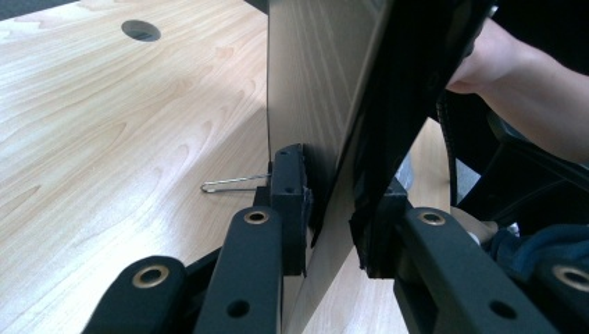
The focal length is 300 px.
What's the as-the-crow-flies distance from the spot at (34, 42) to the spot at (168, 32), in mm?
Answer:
Approx. 159 mm
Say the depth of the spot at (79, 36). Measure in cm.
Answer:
Approx. 36.4 cm
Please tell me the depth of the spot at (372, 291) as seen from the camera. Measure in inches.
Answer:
Approx. 12.4 in
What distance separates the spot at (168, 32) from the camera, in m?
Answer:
Approx. 0.436 m
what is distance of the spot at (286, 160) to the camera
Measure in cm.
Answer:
Approx. 10.5 cm
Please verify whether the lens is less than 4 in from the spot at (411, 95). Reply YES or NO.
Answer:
YES
